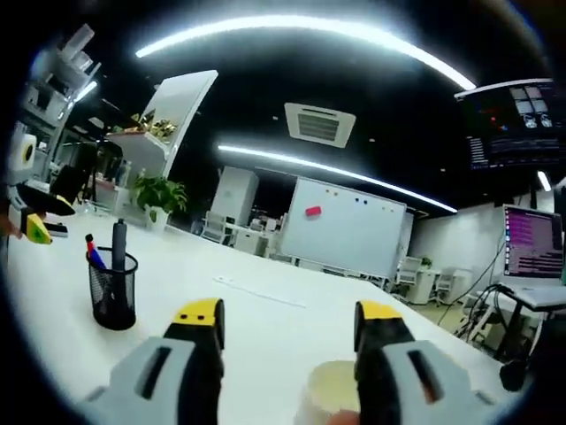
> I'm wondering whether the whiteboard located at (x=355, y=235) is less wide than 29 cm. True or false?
False
